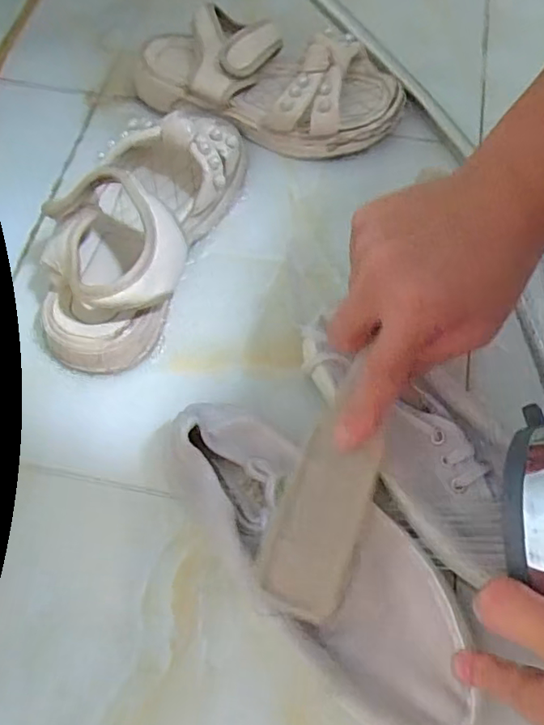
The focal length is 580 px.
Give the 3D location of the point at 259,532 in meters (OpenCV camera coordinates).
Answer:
(-0.006, 0.085, 0.291)

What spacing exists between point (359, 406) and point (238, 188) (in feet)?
0.702

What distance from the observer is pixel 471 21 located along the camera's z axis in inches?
19.67

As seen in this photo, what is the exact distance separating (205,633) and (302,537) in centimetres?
6.9

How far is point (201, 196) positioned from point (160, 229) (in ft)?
0.206

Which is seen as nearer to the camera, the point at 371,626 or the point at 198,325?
the point at 371,626

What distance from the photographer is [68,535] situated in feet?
1.037

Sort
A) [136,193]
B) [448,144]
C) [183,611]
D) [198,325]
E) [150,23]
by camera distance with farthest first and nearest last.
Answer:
[150,23] > [448,144] > [198,325] > [136,193] > [183,611]

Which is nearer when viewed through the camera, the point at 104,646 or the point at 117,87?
the point at 104,646

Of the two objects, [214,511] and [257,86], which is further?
[257,86]

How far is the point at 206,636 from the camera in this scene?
0.292m

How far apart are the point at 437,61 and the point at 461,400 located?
1.075ft

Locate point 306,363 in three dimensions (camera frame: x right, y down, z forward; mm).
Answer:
(20, 1, 331)

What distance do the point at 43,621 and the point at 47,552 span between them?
0.112 feet

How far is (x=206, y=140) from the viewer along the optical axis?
1.232 feet

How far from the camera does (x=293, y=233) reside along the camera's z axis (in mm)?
403

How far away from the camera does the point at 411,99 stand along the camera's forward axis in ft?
1.443

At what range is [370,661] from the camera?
0.272m

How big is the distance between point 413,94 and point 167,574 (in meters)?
0.384

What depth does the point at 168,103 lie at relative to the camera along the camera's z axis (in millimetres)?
446

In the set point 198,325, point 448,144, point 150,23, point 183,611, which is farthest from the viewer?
point 150,23

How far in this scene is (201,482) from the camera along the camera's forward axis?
30.2 cm

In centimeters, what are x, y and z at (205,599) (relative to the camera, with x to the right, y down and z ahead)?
(-3.5, 12.2, 29.9)
